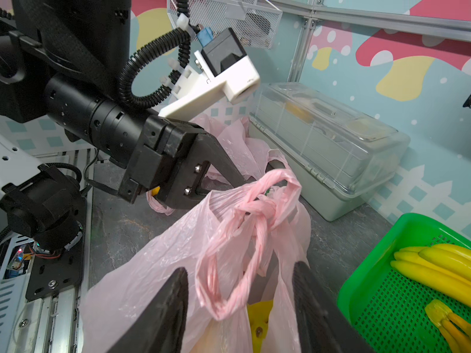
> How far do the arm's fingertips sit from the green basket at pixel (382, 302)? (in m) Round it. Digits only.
0.45
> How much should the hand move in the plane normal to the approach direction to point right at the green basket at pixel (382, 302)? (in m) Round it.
right: 0.28; down: 0.30
